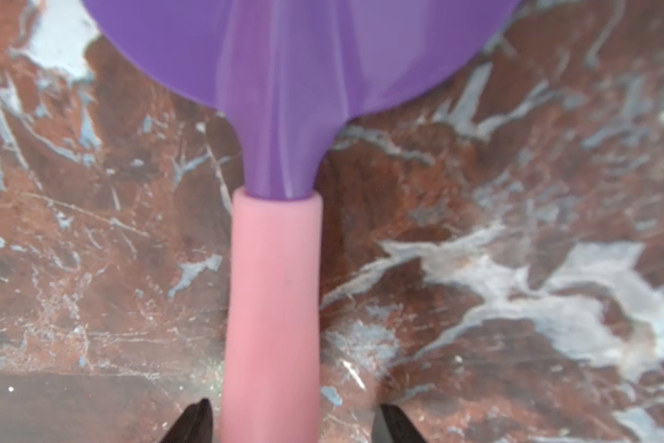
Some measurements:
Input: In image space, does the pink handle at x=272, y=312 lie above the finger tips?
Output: yes
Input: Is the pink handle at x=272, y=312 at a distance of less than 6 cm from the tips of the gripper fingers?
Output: yes
